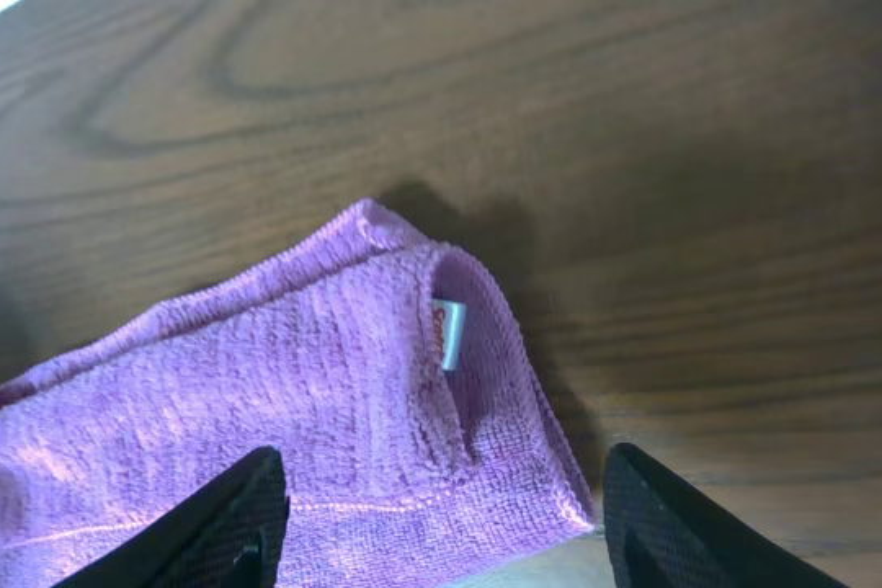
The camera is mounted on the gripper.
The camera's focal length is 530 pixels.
Vector, fingertips to the small white tag, camera axes x right, y down, z forward, m. Answer: (0.003, -0.030, 0.051)
